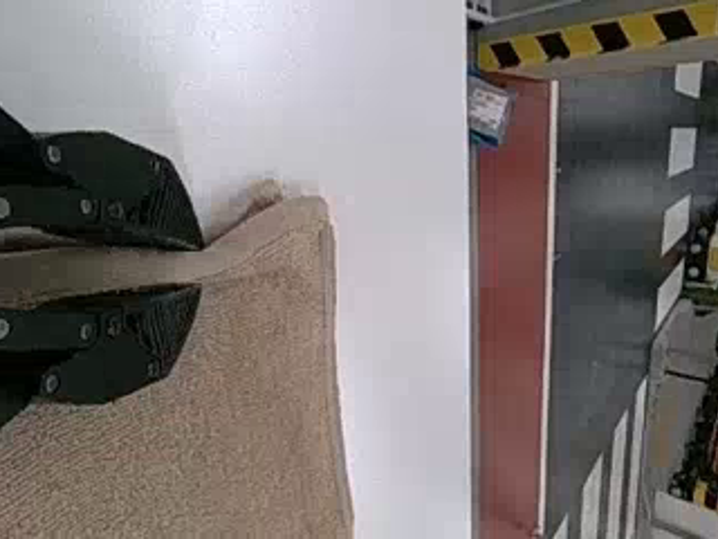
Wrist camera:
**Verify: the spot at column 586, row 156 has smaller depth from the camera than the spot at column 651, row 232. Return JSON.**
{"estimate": true}

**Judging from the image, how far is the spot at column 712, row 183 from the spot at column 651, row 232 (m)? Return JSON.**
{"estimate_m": 4.89}

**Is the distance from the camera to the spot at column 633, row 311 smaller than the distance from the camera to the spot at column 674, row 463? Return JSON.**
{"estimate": true}

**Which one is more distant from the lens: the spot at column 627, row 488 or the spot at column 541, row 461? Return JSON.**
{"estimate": "spot at column 627, row 488"}

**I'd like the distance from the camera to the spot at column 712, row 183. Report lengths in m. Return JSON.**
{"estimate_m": 8.68}

